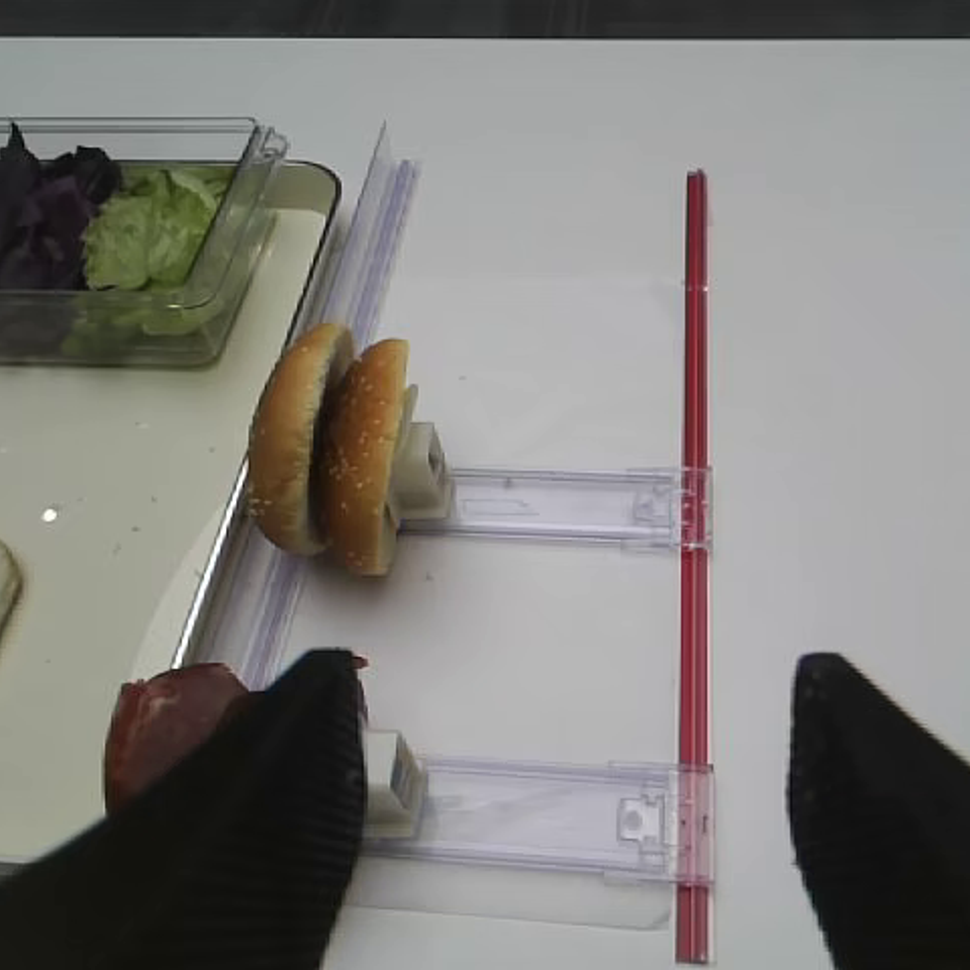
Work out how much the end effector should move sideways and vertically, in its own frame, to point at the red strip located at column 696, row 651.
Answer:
Right by 0.046 metres, down by 0.136 metres.
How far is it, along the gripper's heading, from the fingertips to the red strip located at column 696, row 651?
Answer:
Roughly 0.211 metres.
